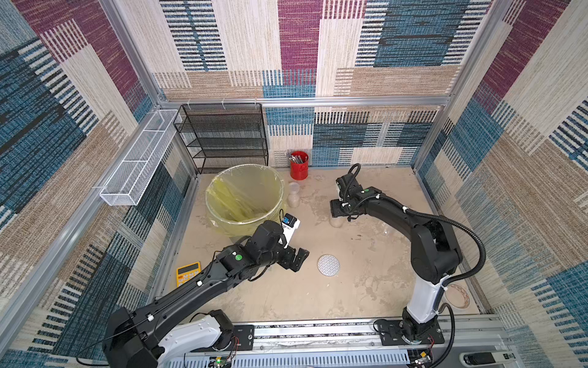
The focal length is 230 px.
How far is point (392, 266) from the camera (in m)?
0.898
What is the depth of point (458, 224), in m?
0.470
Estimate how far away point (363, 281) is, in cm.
86.7
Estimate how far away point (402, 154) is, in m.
1.219
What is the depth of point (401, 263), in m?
0.908
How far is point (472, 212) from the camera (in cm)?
88.5
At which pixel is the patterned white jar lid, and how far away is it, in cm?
(328, 265), 89.3 cm
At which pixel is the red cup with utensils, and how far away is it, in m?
(299, 160), 1.058 m
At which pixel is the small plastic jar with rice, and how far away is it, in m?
(293, 200), 1.042 m
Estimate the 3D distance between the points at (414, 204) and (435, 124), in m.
0.370
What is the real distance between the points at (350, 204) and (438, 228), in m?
0.251
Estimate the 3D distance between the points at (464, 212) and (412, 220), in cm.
55.0
